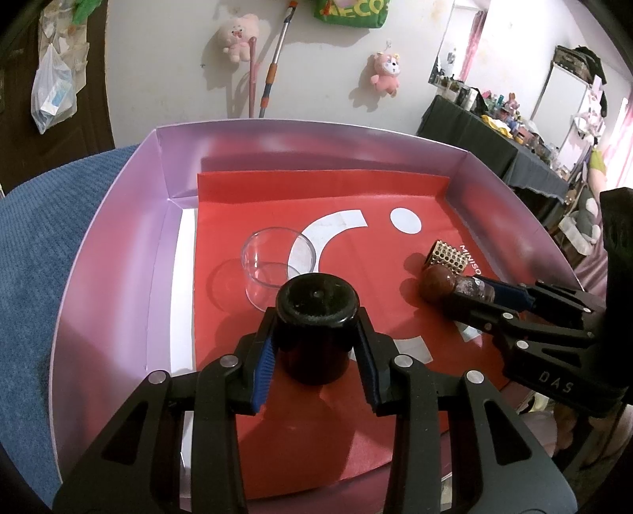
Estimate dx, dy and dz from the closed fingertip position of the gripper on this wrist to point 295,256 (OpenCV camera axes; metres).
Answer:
(-0.012, -0.032, 0.032)

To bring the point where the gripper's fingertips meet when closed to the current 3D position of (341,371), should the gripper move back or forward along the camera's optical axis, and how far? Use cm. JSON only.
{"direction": "back", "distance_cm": 1.9}

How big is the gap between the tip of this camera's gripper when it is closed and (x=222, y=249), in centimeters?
7.9

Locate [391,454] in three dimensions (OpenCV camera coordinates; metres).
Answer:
(0.040, 0.104, 0.090)

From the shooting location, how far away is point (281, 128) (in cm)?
16.9

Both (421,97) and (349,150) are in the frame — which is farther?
(421,97)

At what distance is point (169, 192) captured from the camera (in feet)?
0.586

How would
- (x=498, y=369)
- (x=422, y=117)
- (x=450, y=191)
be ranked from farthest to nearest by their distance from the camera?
(x=422, y=117) > (x=450, y=191) > (x=498, y=369)

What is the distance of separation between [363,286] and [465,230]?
0.152 m

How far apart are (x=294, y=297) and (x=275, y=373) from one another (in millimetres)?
49

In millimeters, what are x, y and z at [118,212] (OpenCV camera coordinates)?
(-101, -21, 95)

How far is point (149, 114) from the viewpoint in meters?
0.875

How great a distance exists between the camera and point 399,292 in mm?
164

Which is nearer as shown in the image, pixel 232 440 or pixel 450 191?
pixel 232 440

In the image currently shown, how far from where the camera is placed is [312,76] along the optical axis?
0.973 meters

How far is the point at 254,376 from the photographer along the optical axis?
70 mm

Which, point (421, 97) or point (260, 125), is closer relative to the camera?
point (260, 125)

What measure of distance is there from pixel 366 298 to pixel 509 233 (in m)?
0.174

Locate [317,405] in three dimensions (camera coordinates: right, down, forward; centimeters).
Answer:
(0.2, 7.7, 10.6)

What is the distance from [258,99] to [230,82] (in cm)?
17.4

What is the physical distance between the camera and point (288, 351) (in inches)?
4.00

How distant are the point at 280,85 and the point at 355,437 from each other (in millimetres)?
1274

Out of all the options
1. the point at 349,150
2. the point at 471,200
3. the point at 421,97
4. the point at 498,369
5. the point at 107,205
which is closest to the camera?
the point at 107,205

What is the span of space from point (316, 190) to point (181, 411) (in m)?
0.186

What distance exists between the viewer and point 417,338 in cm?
14.1

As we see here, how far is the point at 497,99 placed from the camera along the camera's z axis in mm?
1084

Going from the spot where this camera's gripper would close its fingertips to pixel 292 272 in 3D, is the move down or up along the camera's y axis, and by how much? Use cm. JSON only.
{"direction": "up", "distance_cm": 2.3}
